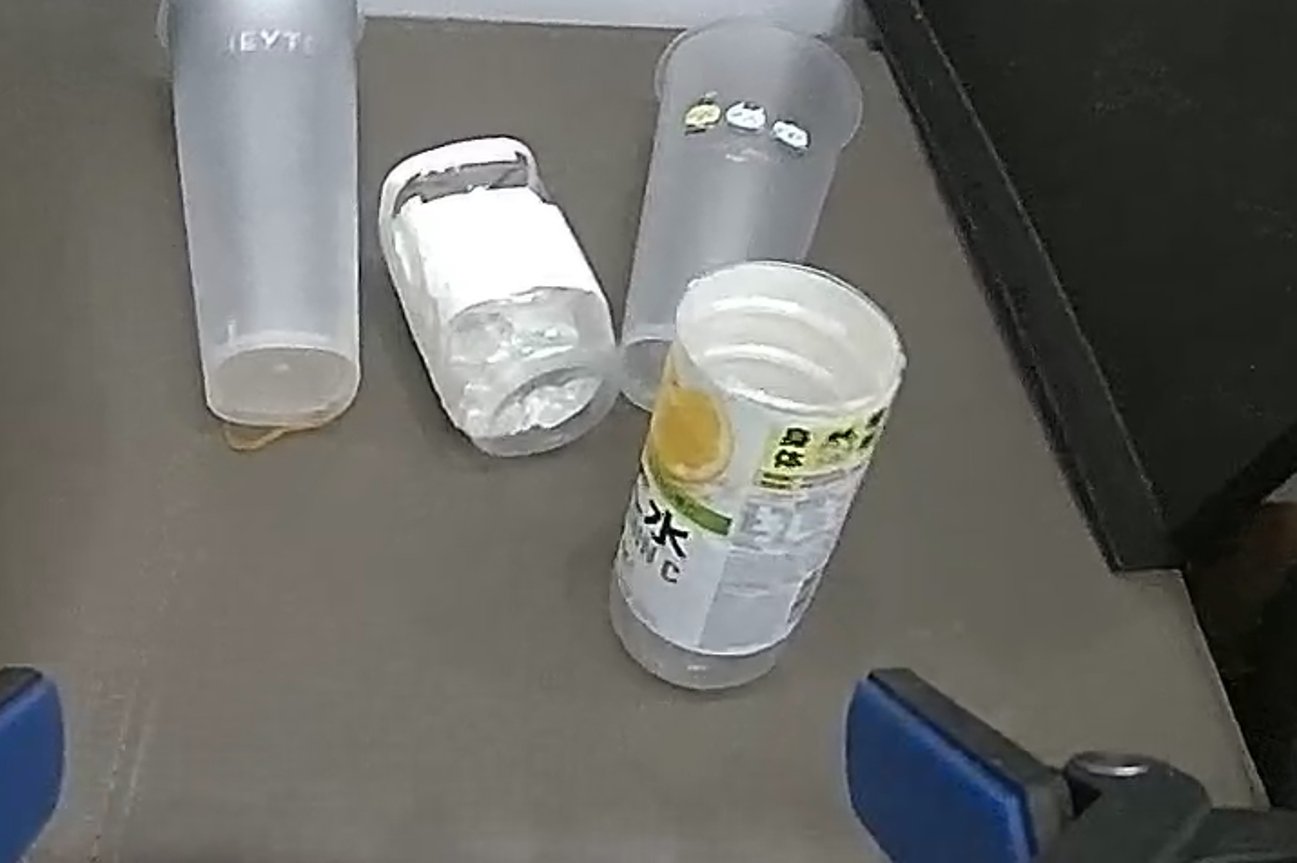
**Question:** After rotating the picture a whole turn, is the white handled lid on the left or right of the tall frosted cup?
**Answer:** Right.

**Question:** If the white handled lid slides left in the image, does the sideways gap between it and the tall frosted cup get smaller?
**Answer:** Yes.

